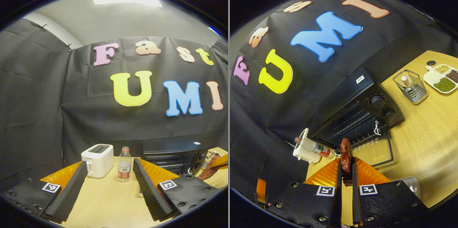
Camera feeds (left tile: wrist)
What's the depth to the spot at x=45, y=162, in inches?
The spot at x=45, y=162 is at a depth of 23.5 inches.

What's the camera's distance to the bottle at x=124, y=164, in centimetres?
The z-distance from the camera to the bottle at x=124, y=164 is 42.6 centimetres.

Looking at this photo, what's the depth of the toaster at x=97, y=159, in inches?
From the viewpoint of this photo, the toaster at x=97, y=159 is 18.2 inches away.

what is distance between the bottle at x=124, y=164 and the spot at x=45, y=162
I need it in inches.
The estimated distance from the spot at x=45, y=162 to the bottle at x=124, y=164 is 25.7 inches.

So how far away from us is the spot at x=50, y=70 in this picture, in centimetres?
The z-distance from the camera to the spot at x=50, y=70 is 76.0 centimetres.

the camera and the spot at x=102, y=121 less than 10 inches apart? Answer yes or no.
No.

